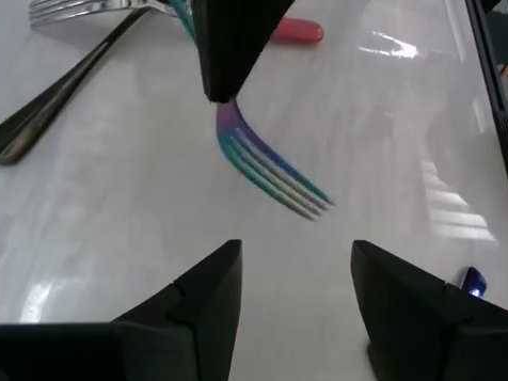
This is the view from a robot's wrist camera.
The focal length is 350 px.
how far is the dark fork shaft off the gripper centerline, left or right? In cm, please.
Answer:
Maybe 14.5 cm left.
How much further along its pointing direction must the tool tip go to reach the level of the dark fork shaft? In cm, please.
Answer:
Something like 8.2 cm.
